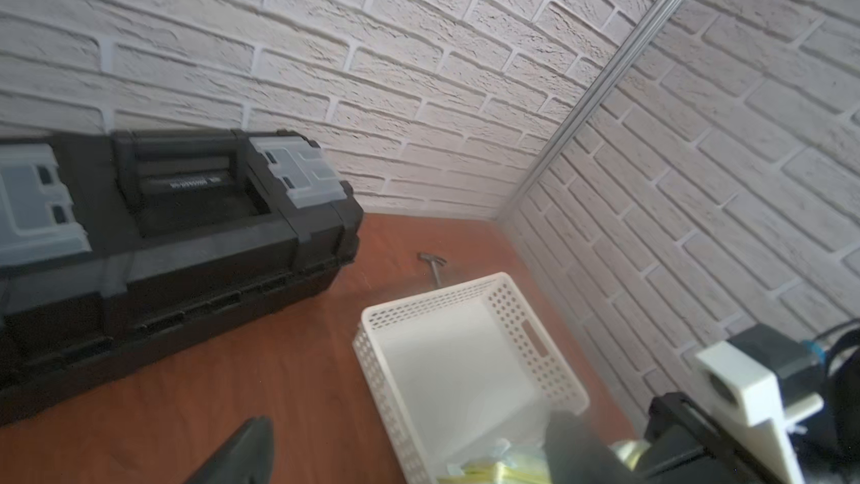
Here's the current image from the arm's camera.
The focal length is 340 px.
(1) If the gripper were to line up with the boxy plastic toolbox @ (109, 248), would it shift left or right?
Solution: left
(2) How far does the TCP still need to travel forward to reach the level of the boxy plastic toolbox? Report lengths in cm. Just the number.
Solution: 20.0
